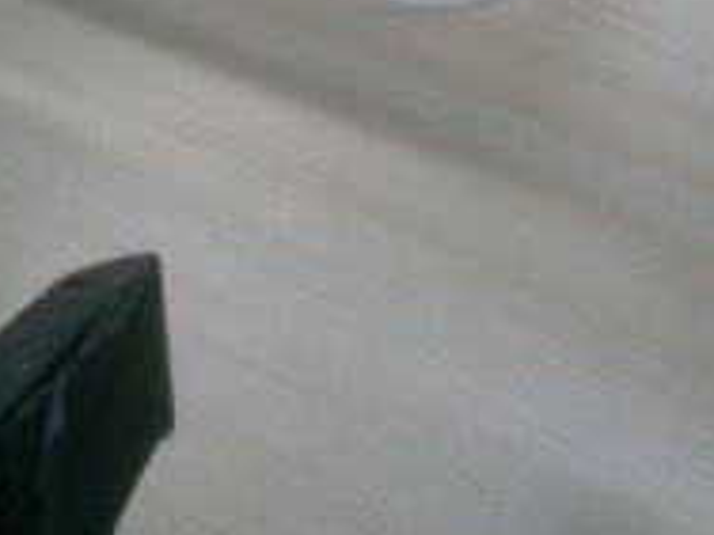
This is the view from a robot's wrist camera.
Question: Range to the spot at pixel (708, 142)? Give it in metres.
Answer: 0.166 m

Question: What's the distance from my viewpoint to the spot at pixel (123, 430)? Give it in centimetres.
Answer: 8.5 cm

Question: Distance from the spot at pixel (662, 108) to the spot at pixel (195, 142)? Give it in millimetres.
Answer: 99 mm

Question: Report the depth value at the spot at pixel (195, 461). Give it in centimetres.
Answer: 14.3 cm

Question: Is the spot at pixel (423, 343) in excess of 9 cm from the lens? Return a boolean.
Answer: true

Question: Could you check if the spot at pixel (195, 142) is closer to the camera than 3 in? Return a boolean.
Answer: false

